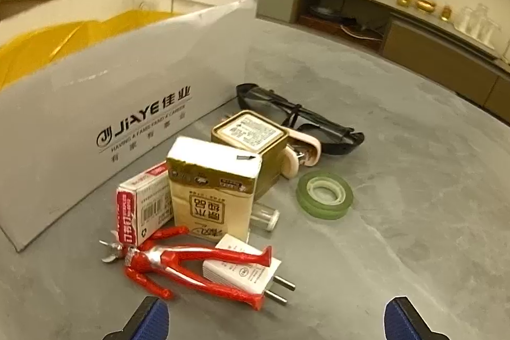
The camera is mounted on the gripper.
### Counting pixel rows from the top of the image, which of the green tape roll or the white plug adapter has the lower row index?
The green tape roll

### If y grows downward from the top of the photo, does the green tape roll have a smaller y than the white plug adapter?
Yes

